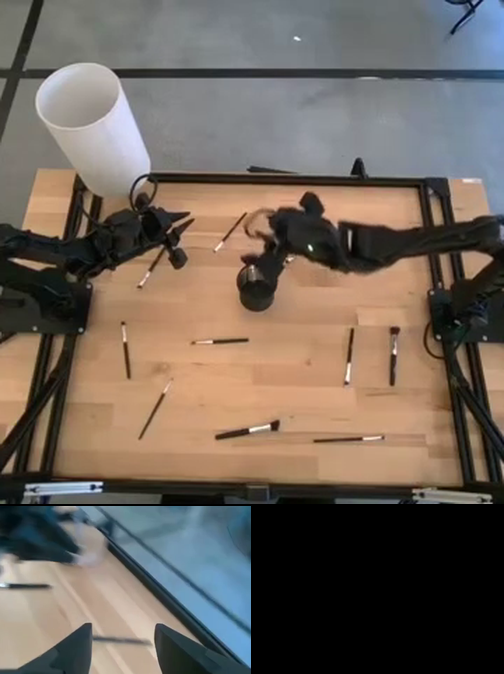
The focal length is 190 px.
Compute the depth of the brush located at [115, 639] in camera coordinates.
34 cm
